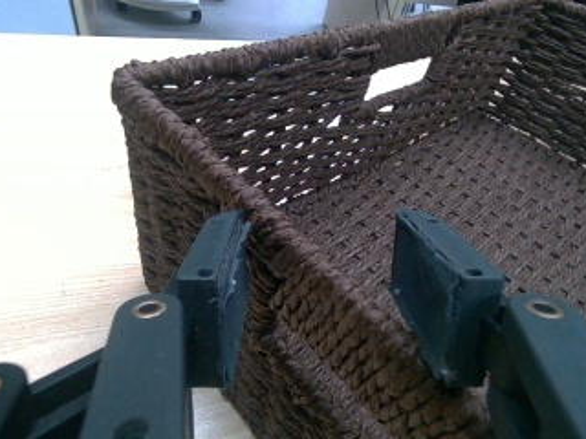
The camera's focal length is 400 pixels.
Distance of point <255, 377> from the lens?
A: 73mm
B: 106mm
C: 153mm
D: 51mm
C
What is the depth value of point <513, 220>?
A: 291mm
B: 522mm
C: 162mm
D: 90mm
A
Depth of point <61, 353> from the viewer?
A: 184mm
B: 111mm
A
What is the depth value of point <217, 44>?
A: 101mm
B: 449mm
C: 213mm
B
Point <429, 260> vs point <376, 154>, which is nearer the lens?
A: point <429, 260>
B: point <376, 154>
A
